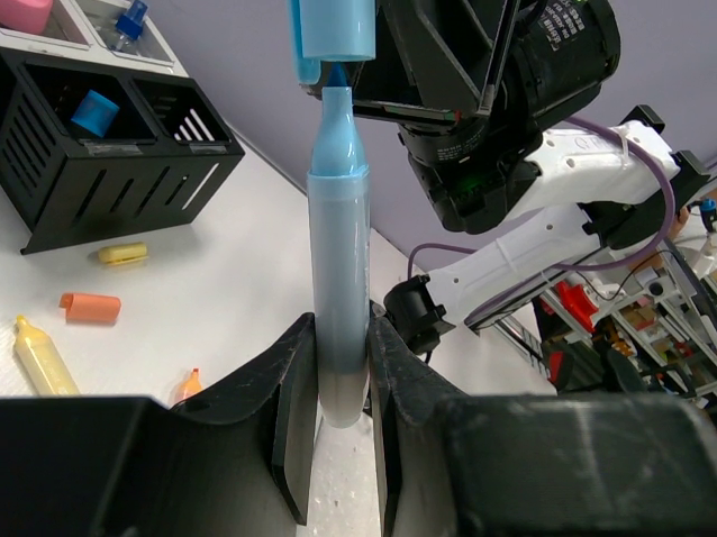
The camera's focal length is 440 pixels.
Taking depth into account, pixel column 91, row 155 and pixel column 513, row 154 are 12.1 inches apart.
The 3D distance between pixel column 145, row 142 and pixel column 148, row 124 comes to 1.3 inches.
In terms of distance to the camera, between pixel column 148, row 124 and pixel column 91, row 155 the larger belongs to pixel column 148, row 124.
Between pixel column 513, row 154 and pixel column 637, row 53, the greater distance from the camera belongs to pixel column 637, row 53.
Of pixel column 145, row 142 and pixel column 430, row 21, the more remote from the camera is pixel column 145, row 142.
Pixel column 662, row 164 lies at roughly 15.0 inches from the camera.
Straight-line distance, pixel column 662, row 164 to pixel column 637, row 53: 14.3 inches.
